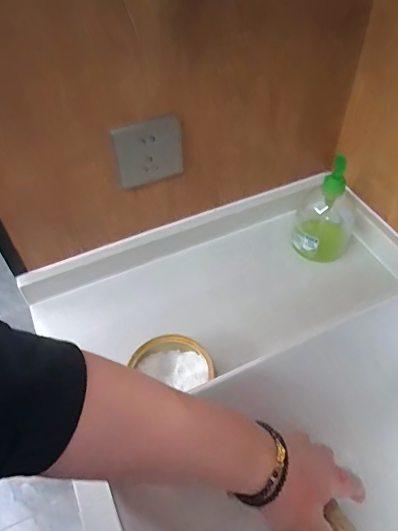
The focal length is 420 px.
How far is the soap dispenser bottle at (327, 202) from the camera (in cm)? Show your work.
Edge pixels: (340, 153), (316, 262)
Actual size ≈ 15.9 cm
Apparent size = √((340 − 316)² + (262 − 153)²) = 112 px
Depth = focal length × actual size / apparent size = 420 × 15.9 / 112 = 59.6 cm
